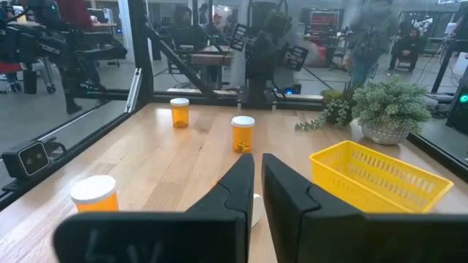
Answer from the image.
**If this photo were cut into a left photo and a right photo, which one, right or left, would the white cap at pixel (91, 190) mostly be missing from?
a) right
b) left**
a

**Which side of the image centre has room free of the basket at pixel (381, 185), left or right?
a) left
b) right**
a

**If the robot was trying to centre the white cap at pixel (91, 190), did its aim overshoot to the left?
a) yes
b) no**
b

